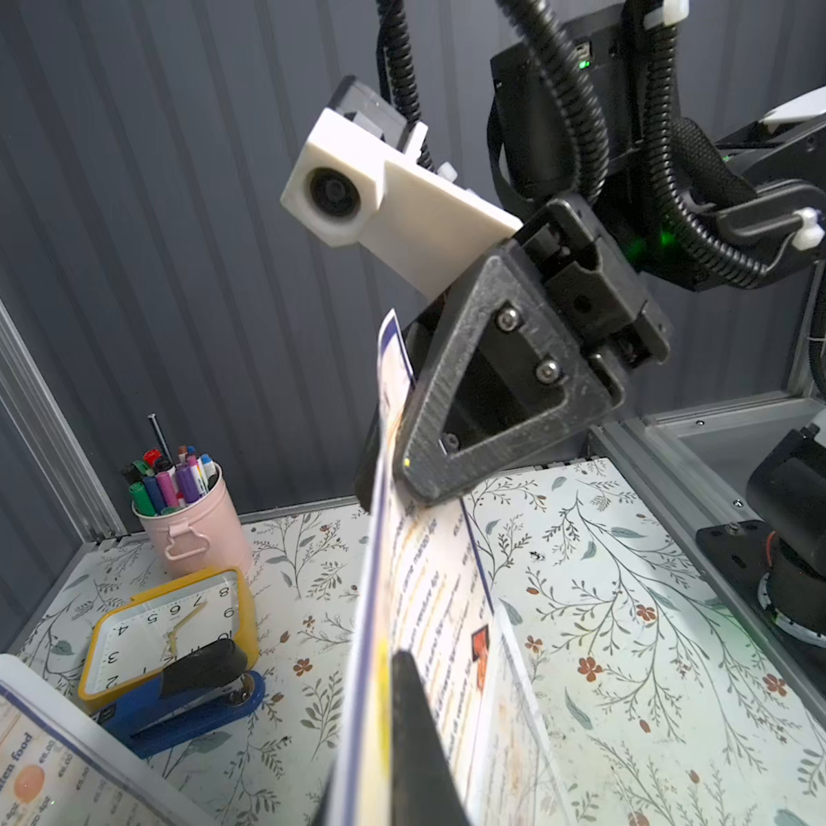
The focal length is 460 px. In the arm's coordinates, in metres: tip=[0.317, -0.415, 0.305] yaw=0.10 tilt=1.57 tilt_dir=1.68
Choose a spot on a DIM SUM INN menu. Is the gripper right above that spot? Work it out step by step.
DIM SUM INN menu: pixel (425, 606)
Going straight down, the gripper lands at: (386, 673)
Error right in the image ≈ 0.008 m
Error up in the image ≈ 0.020 m
Image right, in the arm's axes = (cos(yaw), sin(yaw)) = (cos(0.10), sin(0.10)) = (0.995, 0.100)
Image up, in the arm's axes = (-sin(yaw), cos(yaw)) = (-0.100, 0.995)
Move = error right * image right + error up * image up = 0.008 * (0.995, 0.100) + 0.020 * (-0.100, 0.995) = (0.006, 0.021) m
New position = tip + move = (0.317, -0.415) + (0.006, 0.021) = (0.323, -0.394) m
Distance to move = sqrt(0.006^2 + 0.021^2) = 0.022 m
Lined up (within 0.02 m)? 0.022 >= 0.02, so no
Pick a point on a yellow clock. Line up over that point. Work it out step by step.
Yellow clock: pixel (191, 612)
Going straight down, the gripper lands at: (386, 673)
Error right in the image ≈ -0.246 m
Error up in the image ≈ 0.261 m
Image right, in the arm's axes = (cos(yaw), sin(yaw)) = (cos(0.10), sin(0.10)) = (0.995, 0.100)
Image up, in the arm's axes = (-sin(yaw), cos(yaw)) = (-0.100, 0.995)
Move = error right * image right + error up * image up = -0.246 * (0.995, 0.100) + 0.261 * (-0.100, 0.995) = (-0.271, 0.235) m
New position = tip + move = (0.317, -0.415) + (-0.271, 0.235) = (0.046, -0.180) m
Distance to move = sqrt((-0.271)^2 + 0.235^2) = 0.359 m
Lined up before the move (within 0.02 m)? 0.359 >= 0.02, so no
